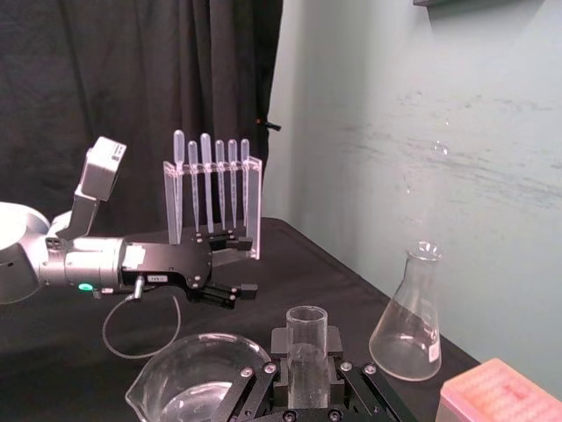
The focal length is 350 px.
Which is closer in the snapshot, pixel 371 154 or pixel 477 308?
pixel 477 308

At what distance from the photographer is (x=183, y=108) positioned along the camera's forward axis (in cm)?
101.6

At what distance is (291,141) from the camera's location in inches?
53.90

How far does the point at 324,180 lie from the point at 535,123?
2.232 ft

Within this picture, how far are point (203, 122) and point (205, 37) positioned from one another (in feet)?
0.760

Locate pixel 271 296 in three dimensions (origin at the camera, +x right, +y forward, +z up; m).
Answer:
(-0.020, 0.551, -0.128)

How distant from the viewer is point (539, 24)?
550 mm

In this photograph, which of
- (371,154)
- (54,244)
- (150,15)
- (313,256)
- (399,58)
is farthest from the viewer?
(150,15)

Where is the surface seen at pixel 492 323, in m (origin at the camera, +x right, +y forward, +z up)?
(0.418, 0.690, -0.216)

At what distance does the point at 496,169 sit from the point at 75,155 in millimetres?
1176

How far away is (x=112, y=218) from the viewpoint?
1.204 m

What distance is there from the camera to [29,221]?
14.69 inches

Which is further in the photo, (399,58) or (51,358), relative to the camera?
(399,58)

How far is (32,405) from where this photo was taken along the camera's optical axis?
352mm

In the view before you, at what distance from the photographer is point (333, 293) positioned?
0.567 meters

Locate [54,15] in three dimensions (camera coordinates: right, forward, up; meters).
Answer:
(-0.656, 0.980, 0.575)

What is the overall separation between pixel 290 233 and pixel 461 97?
0.452 metres

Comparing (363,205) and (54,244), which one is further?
(363,205)

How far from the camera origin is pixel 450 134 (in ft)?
2.366

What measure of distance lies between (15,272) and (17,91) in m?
0.954

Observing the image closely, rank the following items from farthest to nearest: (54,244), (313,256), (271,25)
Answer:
(271,25) > (313,256) > (54,244)

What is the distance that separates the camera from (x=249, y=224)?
65.9cm

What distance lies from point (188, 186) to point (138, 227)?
1.127ft
